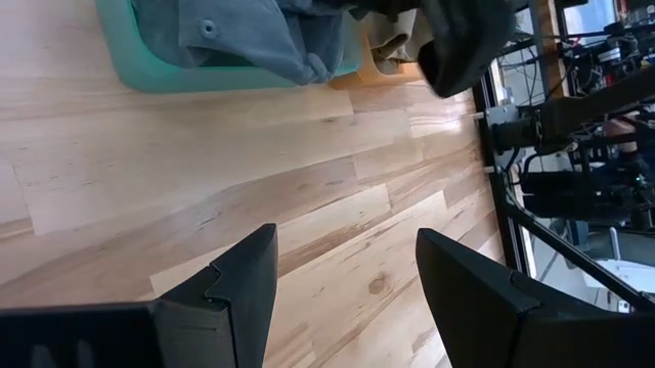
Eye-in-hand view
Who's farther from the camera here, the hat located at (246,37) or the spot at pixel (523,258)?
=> The spot at pixel (523,258).
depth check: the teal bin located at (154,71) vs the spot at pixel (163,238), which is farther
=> The spot at pixel (163,238).
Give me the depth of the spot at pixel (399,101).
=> 45.8 cm.
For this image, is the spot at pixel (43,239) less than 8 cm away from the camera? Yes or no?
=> No.
